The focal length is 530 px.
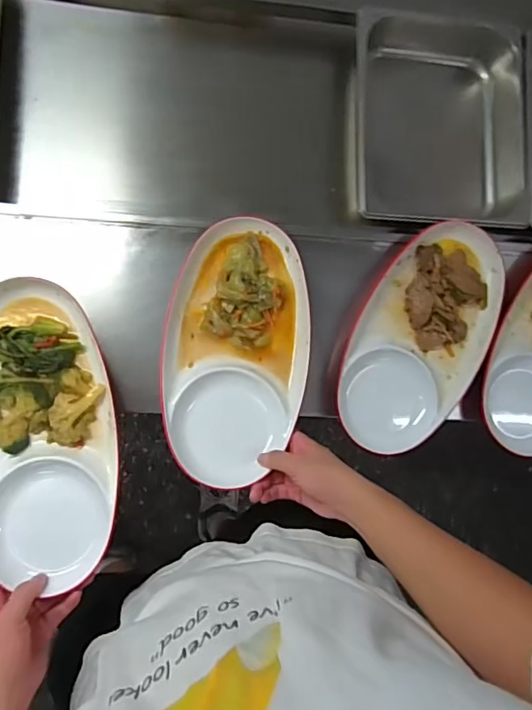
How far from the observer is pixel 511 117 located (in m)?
0.798

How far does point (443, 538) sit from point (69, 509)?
43.8 centimetres

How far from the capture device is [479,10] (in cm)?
109.4

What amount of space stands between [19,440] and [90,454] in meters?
0.078

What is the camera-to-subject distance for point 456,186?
860 mm

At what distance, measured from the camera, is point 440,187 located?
876 millimetres

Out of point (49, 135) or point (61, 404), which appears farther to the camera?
point (49, 135)

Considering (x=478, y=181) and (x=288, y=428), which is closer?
(x=288, y=428)

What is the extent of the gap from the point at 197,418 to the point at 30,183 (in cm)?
44.9

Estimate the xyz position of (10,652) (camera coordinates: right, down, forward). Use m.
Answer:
(-0.244, 0.285, 0.506)

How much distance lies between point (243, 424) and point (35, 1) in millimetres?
658

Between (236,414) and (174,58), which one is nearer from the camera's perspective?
(236,414)

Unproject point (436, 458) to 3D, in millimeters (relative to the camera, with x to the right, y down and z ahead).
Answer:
(493, 298, 1530)

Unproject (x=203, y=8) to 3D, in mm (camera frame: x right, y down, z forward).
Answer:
(-95, -527, 804)

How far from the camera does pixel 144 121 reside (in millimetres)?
829

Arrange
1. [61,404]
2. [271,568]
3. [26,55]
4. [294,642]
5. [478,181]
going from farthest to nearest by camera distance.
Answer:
[478,181]
[26,55]
[61,404]
[271,568]
[294,642]

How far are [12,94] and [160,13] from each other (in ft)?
0.827

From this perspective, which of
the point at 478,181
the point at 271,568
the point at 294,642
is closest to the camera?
the point at 294,642

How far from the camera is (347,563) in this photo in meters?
0.574

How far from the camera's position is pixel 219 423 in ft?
2.094

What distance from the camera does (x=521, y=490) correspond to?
1.522 metres

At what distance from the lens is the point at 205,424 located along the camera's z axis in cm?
63.5

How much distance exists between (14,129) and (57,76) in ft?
0.331
